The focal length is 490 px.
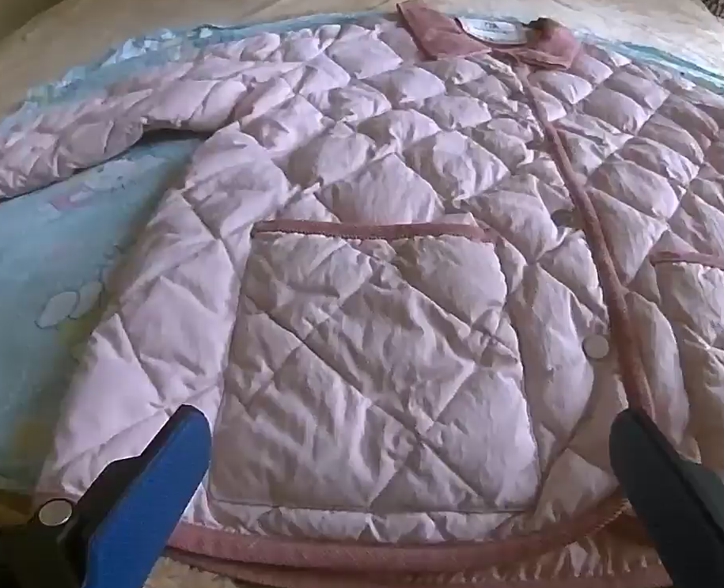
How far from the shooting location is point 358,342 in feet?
0.787

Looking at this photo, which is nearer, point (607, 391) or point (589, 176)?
point (607, 391)

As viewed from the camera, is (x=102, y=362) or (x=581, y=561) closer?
(x=581, y=561)

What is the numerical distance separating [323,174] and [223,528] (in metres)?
0.234

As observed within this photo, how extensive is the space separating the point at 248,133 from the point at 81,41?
71.0 cm

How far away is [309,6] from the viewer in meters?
0.740

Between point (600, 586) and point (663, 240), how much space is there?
0.222m

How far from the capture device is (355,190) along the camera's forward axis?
314 mm

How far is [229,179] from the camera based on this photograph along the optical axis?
32.6cm

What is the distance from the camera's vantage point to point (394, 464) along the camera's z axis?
0.670ft

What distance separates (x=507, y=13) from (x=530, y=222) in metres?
0.622

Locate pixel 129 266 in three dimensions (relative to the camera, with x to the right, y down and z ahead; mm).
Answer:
(-144, -16, 278)

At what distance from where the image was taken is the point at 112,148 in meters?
0.408

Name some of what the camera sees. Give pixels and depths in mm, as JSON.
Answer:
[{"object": "spread quilted coat", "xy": [407, 267], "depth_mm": 267}]

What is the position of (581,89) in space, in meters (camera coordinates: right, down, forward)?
(0.239, -0.227, 0.467)

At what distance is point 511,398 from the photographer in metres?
0.222

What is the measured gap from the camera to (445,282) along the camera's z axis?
0.851 feet

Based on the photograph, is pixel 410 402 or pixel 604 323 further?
pixel 604 323
